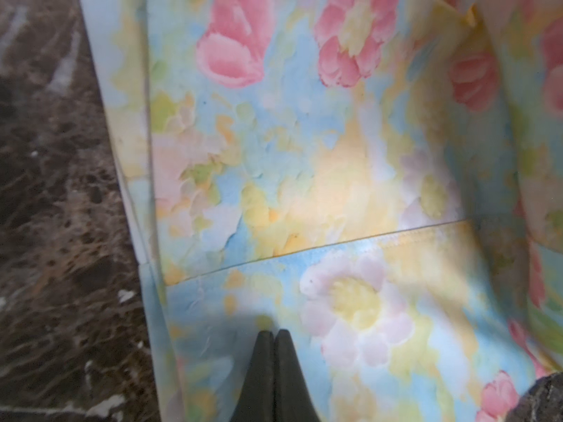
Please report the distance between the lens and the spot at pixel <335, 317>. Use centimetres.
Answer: ~10.3 centimetres.
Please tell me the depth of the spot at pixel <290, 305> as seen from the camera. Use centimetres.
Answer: ~9.8 centimetres.
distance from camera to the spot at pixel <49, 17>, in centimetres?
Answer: ~7.9 centimetres.
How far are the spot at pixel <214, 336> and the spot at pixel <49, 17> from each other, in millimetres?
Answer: ~121 millimetres.
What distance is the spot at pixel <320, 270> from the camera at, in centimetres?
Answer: ~10.2 centimetres.
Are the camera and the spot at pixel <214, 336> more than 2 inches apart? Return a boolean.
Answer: True
